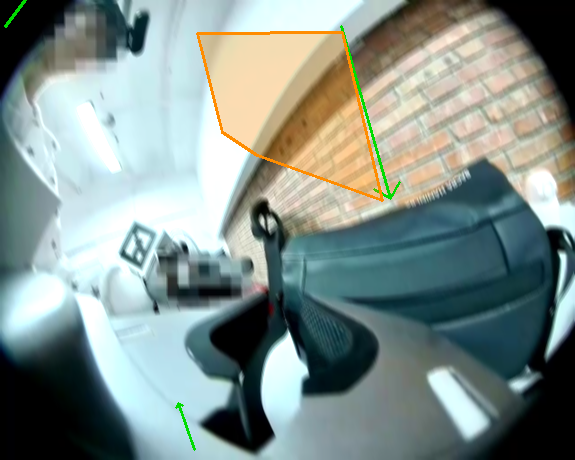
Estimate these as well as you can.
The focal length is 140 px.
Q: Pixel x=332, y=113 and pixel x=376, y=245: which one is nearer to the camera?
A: pixel x=376, y=245
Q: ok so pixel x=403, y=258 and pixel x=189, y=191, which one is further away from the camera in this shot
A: pixel x=189, y=191
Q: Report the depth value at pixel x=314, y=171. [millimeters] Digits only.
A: 540
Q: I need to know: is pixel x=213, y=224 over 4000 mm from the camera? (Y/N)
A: N.
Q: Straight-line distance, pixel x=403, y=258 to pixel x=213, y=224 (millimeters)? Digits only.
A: 2480
